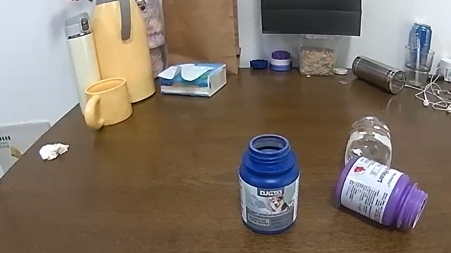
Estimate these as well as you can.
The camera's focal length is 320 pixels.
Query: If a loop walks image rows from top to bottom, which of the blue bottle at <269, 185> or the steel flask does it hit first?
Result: the steel flask
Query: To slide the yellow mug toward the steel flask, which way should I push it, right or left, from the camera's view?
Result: right
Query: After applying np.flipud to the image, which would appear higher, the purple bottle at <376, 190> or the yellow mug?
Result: the purple bottle
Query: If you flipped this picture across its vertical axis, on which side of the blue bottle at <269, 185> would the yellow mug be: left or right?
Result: right
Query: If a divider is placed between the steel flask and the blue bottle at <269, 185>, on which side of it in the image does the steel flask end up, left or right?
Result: right
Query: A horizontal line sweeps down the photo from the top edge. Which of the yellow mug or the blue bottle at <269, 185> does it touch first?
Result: the yellow mug
